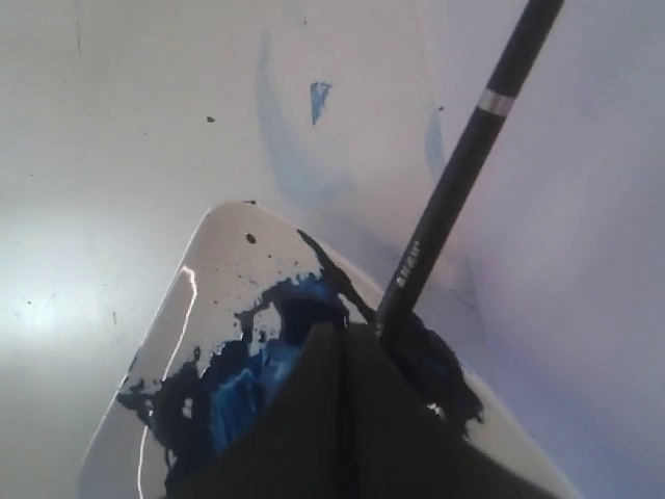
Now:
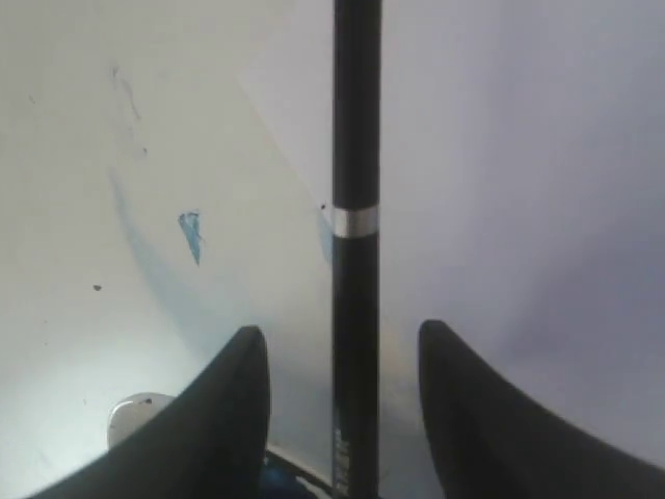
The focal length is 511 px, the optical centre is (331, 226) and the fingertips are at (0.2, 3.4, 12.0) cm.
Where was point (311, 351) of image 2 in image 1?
[389, 220]
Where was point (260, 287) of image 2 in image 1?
[361, 157]
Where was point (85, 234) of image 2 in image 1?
[216, 75]
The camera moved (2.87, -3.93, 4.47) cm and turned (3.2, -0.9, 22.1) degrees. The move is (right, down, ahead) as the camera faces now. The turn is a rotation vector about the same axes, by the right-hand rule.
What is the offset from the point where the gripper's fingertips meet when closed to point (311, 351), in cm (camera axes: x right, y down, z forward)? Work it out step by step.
Same point in image 1: (389, 220)
Lens distortion: small
With the camera's turn undone = (389, 220) rotated by (-3.2, 0.9, -22.1) degrees = (396, 225)
Disparity in y = 225 - 351 = -126 px
Pixels from centre = 225 - 226 = -1 px
Depth = (focal length * move down - pixels from centre * move ahead) / disparity = (511 * (-3.93) - (-1) * 4.47) / (-126) = (-2008.23 - (-4.47)) / (-126) = -2003.76 / (-126) = 15.9 cm
Right of the camera = (x - centre x) * depth / focal length = (311 - 331) * 15.9 / 511 = -0.6 cm
Down from the camera = (y - centre y) * depth / focal length = (351 - 226) * 15.9 / 511 = 3.9 cm
From the fingertips = (right, down, depth) - fingertips = (-0.6, 3.9, 15.9) - (0.2, 3.4, 12.0) = (-0.8, 0.5, 3.9) cm
If I closed now, would that point be between the fingertips? no
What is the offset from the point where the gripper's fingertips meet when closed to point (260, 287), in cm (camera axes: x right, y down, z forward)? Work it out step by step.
Same point in image 1: (361, 157)
Lens distortion: small
With the camera's turn undone = (361, 157) rotated by (-3.2, 0.9, -22.1) degrees = (346, 177)
Disparity in y = 177 - 287 = -110 px
Pixels from centre = 177 - 226 = -49 px
Depth = (focal length * move down - pixels from centre * move ahead) / disparity = (511 * (-3.93) - (-49) * 4.47) / (-110) = (-2008.23 - (-219.03)) / (-110) = -1789.2 / (-110) = 16.3 cm
Right of the camera = (x - centre x) * depth / focal length = (260 - 331) * 16.3 / 511 = -2.3 cm
Down from the camera = (y - centre y) * depth / focal length = (287 - 226) * 16.3 / 511 = 1.9 cm
From the fingertips = (right, down, depth) - fingertips = (-2.3, 1.9, 16.3) - (0.2, 3.4, 12.0) = (-2.5, -1.5, 4.3) cm
If I closed now, would that point be between the fingertips? no
